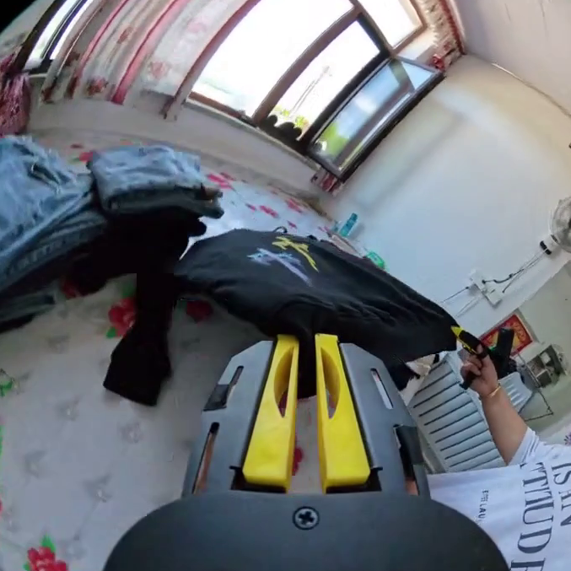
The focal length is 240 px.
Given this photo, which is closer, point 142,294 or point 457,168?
point 142,294

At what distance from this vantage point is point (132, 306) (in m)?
0.62

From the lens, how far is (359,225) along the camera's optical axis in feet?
8.66

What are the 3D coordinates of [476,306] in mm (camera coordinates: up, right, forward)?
(-120, 1867, 1851)

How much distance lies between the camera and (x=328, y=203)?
2.88m

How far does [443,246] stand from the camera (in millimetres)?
2055

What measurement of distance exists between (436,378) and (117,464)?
2662 mm

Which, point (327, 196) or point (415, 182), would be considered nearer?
point (415, 182)

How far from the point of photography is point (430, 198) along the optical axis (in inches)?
82.67

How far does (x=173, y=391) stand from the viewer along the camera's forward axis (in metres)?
0.50

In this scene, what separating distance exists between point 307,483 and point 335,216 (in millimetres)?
2783

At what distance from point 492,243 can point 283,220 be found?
1.96 meters

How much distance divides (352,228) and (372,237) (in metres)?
0.28

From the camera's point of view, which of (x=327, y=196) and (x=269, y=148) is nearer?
(x=269, y=148)

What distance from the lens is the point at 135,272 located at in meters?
0.71

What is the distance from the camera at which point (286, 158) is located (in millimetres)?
2417

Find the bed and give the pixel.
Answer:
(72,445)

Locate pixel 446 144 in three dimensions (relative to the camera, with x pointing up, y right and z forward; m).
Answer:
(1.562, 1.578, 1.915)
